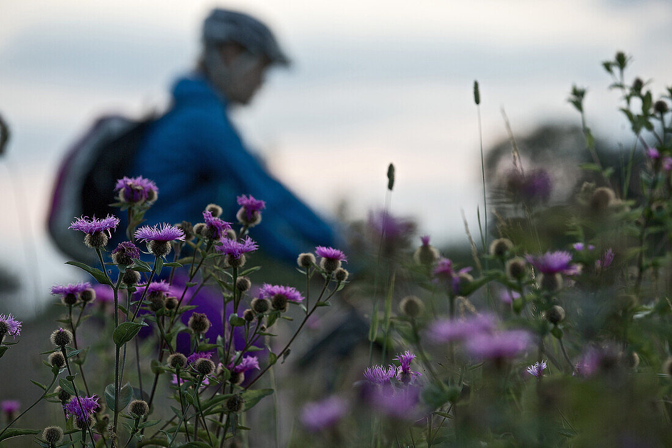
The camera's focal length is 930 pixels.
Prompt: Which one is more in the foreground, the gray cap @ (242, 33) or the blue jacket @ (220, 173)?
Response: The blue jacket

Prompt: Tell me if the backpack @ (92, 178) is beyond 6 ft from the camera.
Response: Yes

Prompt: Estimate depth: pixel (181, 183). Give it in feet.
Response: 8.2 ft

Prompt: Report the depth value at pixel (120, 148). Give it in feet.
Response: 8.2 ft

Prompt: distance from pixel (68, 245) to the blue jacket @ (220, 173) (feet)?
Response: 1.5 ft

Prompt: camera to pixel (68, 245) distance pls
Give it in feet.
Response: 7.9 ft

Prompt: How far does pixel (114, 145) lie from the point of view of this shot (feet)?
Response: 8.3 ft

